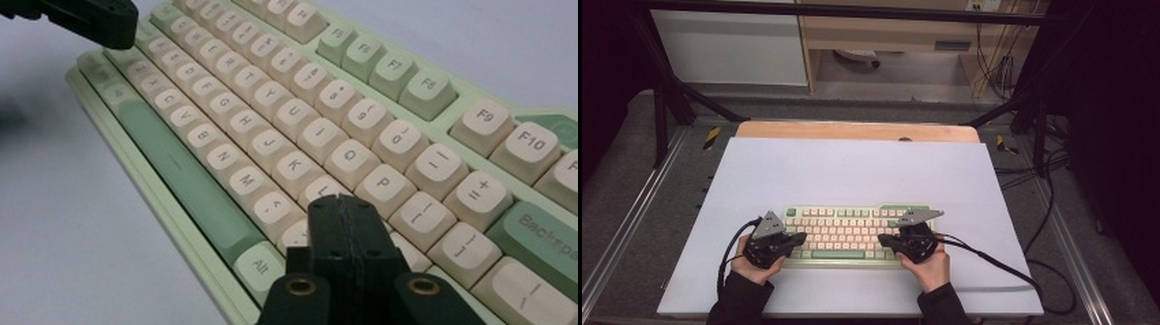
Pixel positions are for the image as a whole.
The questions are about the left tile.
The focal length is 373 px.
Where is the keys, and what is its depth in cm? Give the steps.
Pixel: (355, 158)
Opposite edges: (336, 177), (365, 147)
Apparent span = √((365 - 336)² + (177 - 147)²) = 42 px
Real span ≈ 1.7 cm
Depth = focal length · real span / apparent span = 373 · 1.7 / 42 = 15.1 cm
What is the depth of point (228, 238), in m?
0.147
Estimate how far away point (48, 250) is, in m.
0.194
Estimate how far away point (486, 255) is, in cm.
12.1
